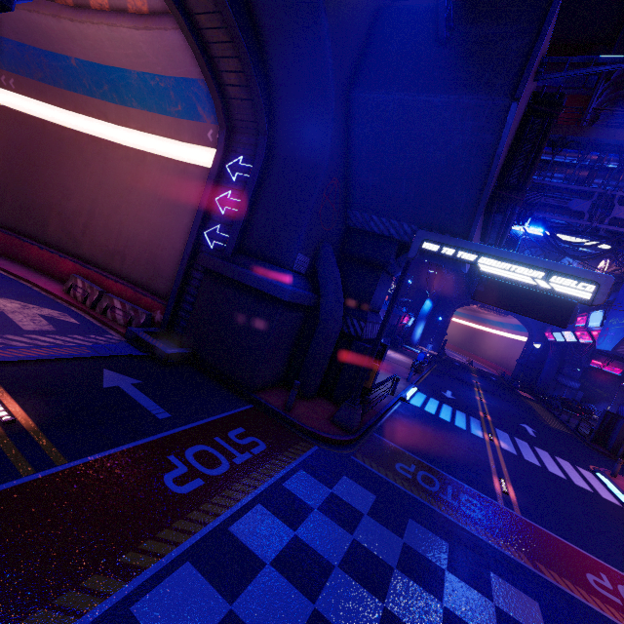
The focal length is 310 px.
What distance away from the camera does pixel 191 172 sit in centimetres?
1423

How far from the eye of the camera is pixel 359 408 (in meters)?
11.0

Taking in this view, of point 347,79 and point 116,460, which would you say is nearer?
point 116,460

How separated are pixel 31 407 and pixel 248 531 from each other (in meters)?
5.36

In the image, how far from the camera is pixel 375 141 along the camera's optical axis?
35.4 feet

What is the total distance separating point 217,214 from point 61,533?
1096 centimetres

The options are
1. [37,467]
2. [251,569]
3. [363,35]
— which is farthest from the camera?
[363,35]

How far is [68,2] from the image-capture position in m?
12.4

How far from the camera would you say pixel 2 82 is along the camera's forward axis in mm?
16422

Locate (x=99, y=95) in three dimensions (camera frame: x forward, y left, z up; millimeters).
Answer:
(15109, 10270, 10506)

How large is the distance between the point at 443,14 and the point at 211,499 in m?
13.0

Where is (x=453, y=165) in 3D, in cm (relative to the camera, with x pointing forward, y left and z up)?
(990, -450, 466)

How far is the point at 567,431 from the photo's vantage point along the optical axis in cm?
2712

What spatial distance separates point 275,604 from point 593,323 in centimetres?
3811

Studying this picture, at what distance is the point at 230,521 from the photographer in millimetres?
5695

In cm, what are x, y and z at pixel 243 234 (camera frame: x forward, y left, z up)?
(1217, 268, 302)

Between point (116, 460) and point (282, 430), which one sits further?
point (282, 430)

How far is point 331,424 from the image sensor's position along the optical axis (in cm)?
1077

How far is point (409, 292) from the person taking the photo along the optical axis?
5806 centimetres

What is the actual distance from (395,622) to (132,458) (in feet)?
18.0

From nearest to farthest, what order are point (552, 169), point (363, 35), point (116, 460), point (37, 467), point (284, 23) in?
1. point (37, 467)
2. point (116, 460)
3. point (284, 23)
4. point (363, 35)
5. point (552, 169)

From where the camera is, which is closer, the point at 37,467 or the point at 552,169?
the point at 37,467

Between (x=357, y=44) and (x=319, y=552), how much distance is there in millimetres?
13497
